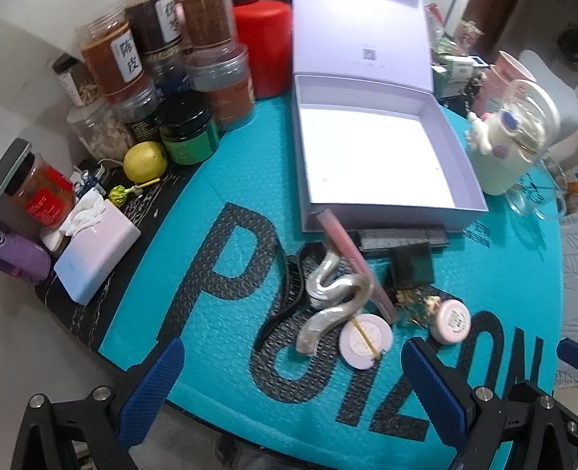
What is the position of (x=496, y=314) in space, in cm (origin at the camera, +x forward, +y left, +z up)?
(25.6, -27.3, -9.7)

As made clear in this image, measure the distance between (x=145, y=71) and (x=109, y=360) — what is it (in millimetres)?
341

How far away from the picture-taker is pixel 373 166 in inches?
12.95

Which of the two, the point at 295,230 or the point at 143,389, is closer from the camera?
the point at 143,389

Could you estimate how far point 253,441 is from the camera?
19.5 cm

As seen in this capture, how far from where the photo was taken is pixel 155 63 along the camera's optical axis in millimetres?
244

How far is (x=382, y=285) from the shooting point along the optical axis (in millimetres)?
267

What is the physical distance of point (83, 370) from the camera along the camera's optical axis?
1.330ft

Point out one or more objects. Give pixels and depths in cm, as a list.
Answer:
- flat black bar (399,238): 27.1 cm
- lilac round compact (365,335): 23.3 cm
- teal mat (214,322): 24.4 cm
- pink round tin (451,320): 23.3 cm
- silver wavy hair clip (330,296): 22.7 cm
- red canister (264,46): 29.4 cm

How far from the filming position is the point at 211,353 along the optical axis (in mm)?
230

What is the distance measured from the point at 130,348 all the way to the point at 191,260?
120 mm

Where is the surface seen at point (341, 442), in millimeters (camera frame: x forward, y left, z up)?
(195, -51, -199)

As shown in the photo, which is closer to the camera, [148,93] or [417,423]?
[417,423]

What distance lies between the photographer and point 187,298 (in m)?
0.251

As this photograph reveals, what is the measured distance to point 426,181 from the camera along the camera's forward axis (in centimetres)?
32.7

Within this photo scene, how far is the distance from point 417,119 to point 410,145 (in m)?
0.077

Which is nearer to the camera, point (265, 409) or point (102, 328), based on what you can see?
point (265, 409)

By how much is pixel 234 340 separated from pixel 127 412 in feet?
0.626
